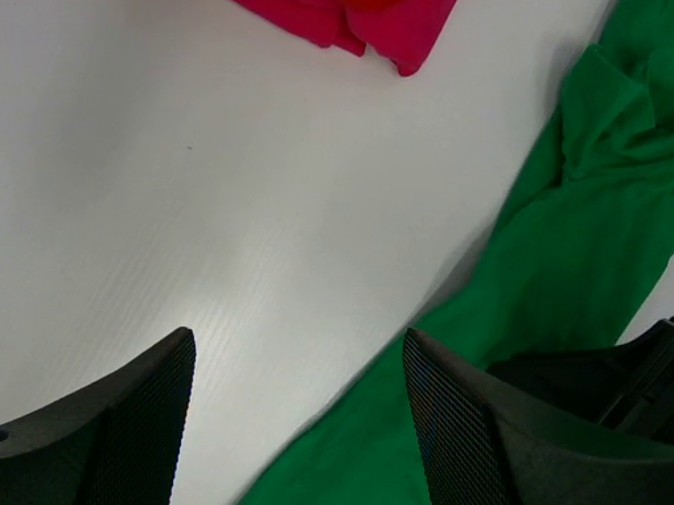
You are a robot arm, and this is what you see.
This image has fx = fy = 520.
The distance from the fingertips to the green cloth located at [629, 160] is 35.1 cm.
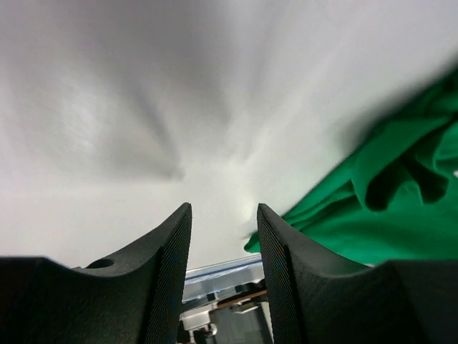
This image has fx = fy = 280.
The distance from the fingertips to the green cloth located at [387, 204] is 9.5 cm.
